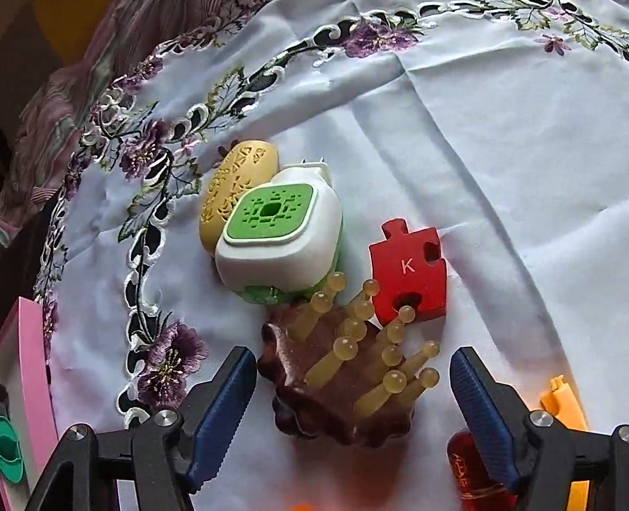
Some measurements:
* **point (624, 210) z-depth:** 11.5 cm
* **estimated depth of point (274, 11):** 27.5 cm
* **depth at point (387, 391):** 8.8 cm
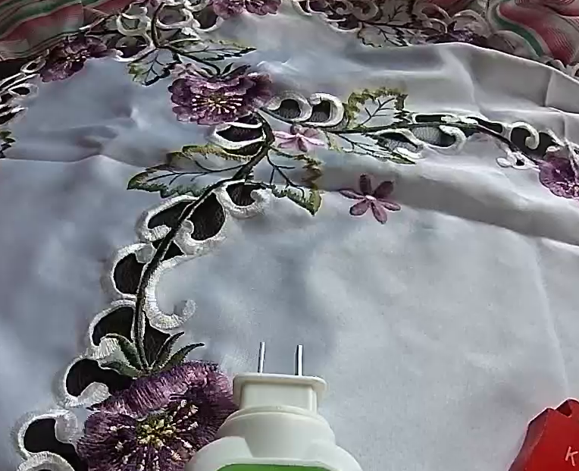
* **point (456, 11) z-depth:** 38.1 cm
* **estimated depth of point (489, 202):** 23.4 cm
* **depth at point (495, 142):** 27.6 cm
